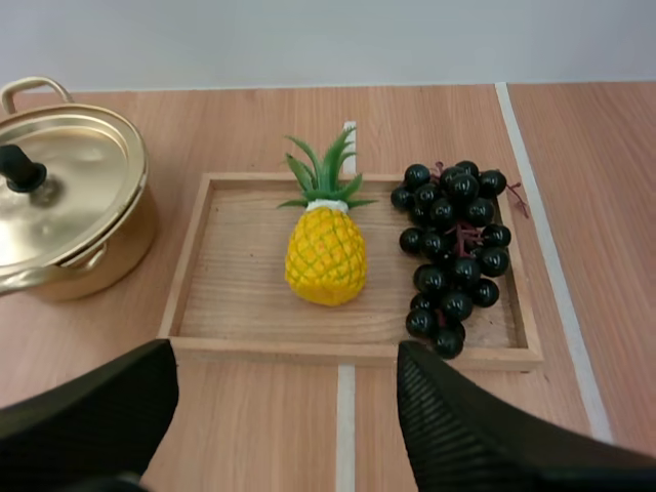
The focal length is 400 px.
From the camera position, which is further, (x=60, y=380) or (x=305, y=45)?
(x=305, y=45)

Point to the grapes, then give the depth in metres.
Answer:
(454,255), 0.284 metres

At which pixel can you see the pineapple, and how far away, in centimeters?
(327, 251), 25.7 centimeters

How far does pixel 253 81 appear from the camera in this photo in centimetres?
44.2

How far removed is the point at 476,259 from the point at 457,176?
2.37 inches

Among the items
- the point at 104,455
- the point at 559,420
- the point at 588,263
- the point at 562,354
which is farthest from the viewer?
the point at 588,263

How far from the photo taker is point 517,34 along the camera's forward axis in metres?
0.385

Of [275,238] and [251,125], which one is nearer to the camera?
[275,238]

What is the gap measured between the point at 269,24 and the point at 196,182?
0.560ft

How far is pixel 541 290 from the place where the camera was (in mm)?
305

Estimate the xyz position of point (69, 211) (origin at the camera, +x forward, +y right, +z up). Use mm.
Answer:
(277, -185, 27)

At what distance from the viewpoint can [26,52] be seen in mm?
419

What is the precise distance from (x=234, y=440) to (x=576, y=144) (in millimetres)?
396

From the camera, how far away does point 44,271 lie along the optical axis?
0.243m

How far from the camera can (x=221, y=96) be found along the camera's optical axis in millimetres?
443

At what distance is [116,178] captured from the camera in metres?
0.294

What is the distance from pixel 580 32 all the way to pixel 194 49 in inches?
15.16

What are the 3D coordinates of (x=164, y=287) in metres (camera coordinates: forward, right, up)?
(0.324, -0.138, -0.031)

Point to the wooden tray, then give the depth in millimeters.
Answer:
(241,308), 302 millimeters

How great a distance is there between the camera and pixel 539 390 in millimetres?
268
